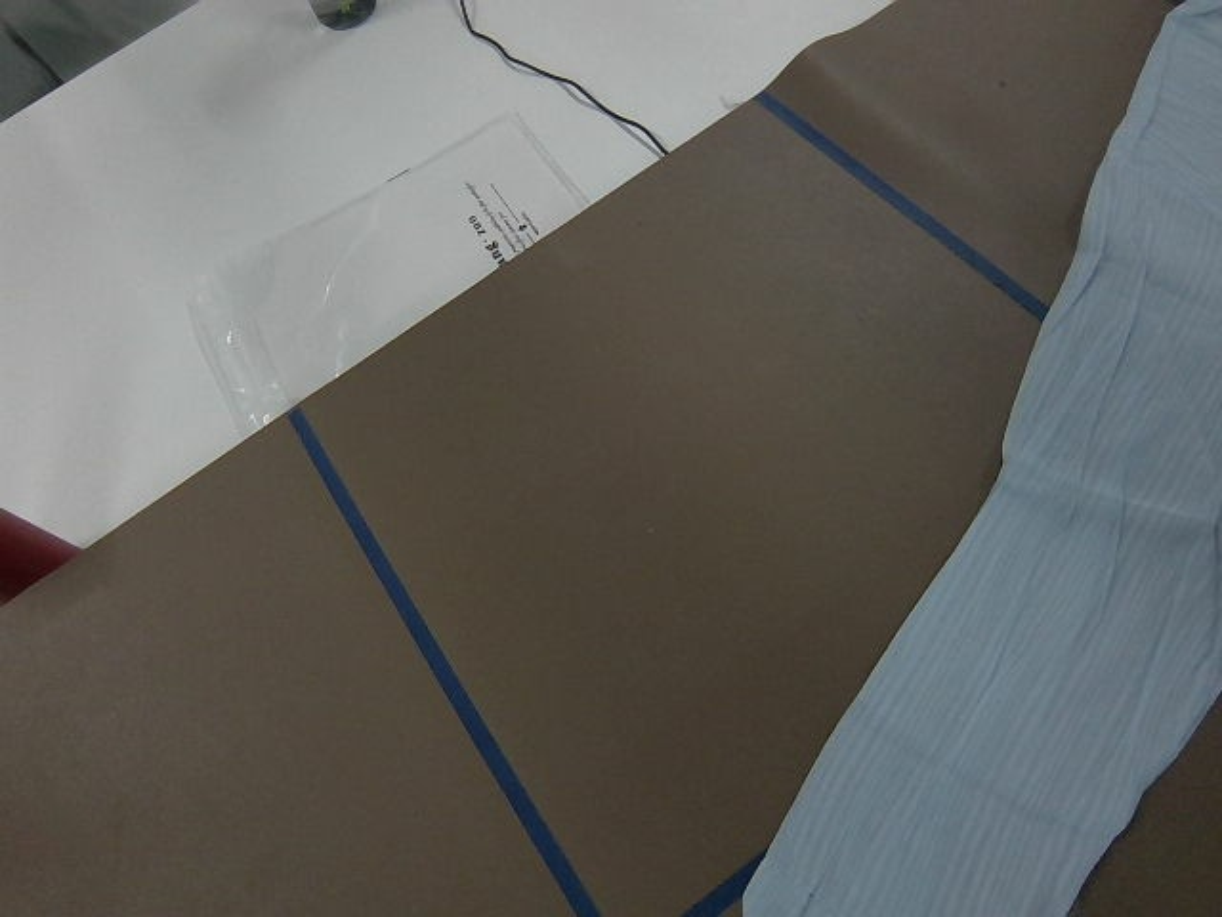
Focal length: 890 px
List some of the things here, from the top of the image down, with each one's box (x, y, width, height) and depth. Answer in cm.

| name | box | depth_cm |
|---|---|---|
| light blue striped cloth | [745, 0, 477, 917] | 43.6 |
| clear plastic bag | [189, 115, 397, 319] | 77.7 |
| dark red object | [0, 508, 80, 96] | 61.2 |

